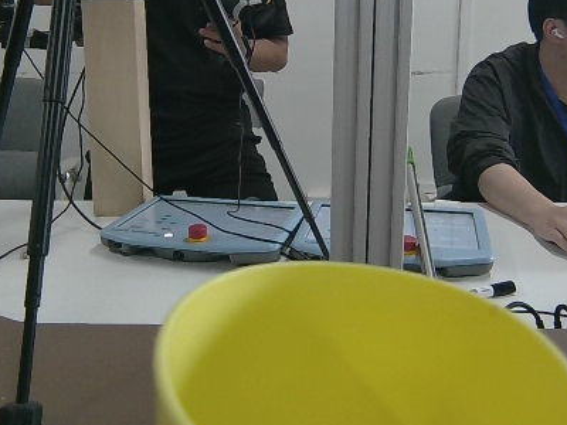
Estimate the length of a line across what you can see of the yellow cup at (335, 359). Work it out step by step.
Physical size ≈ 6.5 cm
Endpoints: (155, 359), (564, 359)
Apparent size = 564 - 155 = 409 px
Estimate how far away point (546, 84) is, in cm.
148.4
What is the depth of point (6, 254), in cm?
104.4
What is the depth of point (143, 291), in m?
0.913
